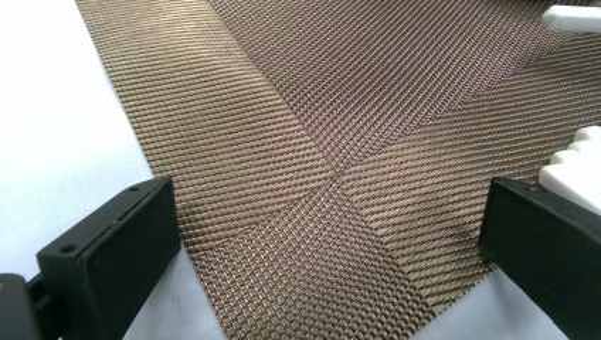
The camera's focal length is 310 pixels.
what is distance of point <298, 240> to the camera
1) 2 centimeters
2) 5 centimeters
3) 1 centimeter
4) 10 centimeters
4)
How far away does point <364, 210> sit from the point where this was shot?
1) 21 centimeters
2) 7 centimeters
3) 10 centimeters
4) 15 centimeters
3)
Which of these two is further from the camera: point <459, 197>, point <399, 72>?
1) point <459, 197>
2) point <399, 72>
2)
